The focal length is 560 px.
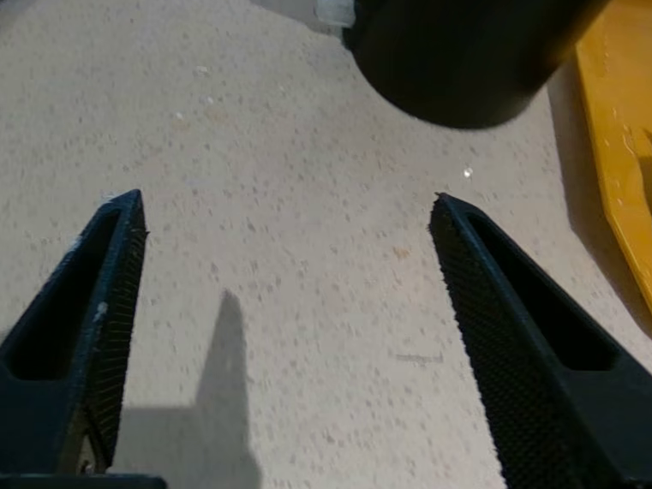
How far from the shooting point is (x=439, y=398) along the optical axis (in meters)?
0.289

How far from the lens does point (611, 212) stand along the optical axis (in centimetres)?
34.1

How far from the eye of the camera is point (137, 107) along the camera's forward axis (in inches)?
12.54

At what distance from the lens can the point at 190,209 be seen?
0.983 ft

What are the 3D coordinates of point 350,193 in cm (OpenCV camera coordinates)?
(1.3, -3.0, 33.0)

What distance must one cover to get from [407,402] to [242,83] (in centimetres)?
21.2

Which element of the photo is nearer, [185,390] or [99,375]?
[99,375]

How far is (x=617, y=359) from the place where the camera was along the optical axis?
8.7 cm

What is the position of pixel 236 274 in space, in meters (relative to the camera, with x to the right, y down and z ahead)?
(-0.048, 0.016, 0.290)

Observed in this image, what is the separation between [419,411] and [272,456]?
77 mm

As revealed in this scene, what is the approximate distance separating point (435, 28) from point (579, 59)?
5.10 inches

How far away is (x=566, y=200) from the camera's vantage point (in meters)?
0.366

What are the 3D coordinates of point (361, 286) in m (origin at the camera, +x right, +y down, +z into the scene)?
(0.018, 0.022, 0.305)

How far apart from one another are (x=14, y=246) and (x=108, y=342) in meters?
0.222

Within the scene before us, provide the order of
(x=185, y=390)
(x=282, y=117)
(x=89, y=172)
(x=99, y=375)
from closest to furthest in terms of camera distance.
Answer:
(x=99, y=375) < (x=185, y=390) < (x=89, y=172) < (x=282, y=117)

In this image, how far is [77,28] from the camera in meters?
0.332

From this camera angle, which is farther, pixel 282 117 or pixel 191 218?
pixel 282 117

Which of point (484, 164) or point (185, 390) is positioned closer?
point (185, 390)

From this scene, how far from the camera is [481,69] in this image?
32.9 centimetres

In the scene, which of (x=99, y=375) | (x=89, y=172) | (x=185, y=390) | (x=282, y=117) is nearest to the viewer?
(x=99, y=375)

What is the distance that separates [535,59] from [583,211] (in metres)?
0.101

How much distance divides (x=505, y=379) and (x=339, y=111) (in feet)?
0.917

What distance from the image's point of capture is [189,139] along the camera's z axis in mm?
318
